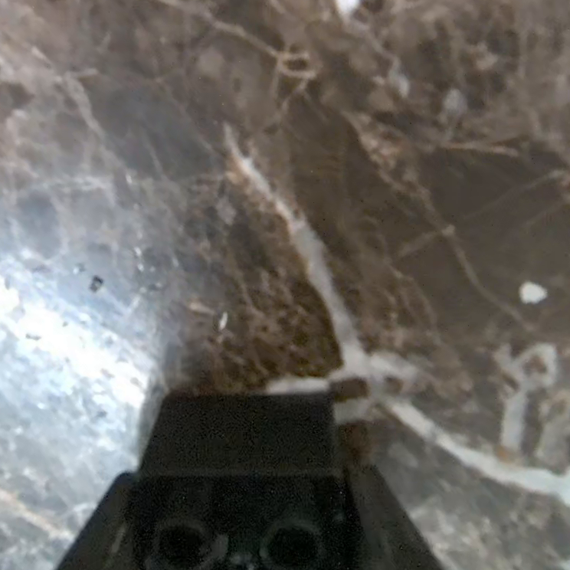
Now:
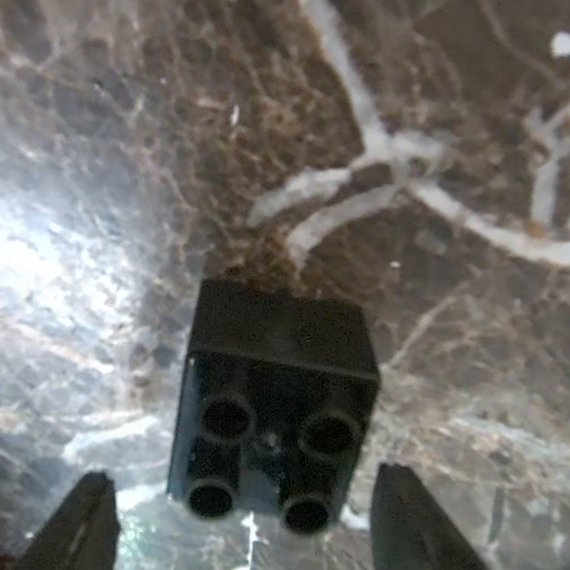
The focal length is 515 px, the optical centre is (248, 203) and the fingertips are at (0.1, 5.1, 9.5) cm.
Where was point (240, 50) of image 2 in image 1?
[233, 267]
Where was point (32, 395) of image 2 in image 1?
[0, 558]
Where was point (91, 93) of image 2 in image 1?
[92, 288]
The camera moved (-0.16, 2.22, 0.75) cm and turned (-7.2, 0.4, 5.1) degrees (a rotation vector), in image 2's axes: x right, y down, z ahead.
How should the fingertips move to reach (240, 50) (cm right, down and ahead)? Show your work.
Match in image 1: (233, 267)
Lens distortion: small, but non-square pixels can throw off triangulation
Estimated depth: about 8.3 cm
Right of the camera: about -0.1 cm
Down from the camera: about -2.3 cm
Offset = (right, down, depth) - fingertips = (-0.1, -2.3, 8.3) - (0.1, 5.1, 9.5) = (-0.2, -7.4, -1.2) cm
Between the fingers? no
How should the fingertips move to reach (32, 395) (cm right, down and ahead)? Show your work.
Match in image 1: (0, 558)
Lens distortion: small, but non-square pixels can throw off triangulation
Estimated depth: about 10.9 cm
Right of the camera: about -4.6 cm
Down from the camera: about 3.8 cm
Offset = (right, down, depth) - fingertips = (-4.6, 3.8, 10.9) - (0.1, 5.1, 9.5) = (-4.7, -1.3, 1.4) cm
Between the fingers? no
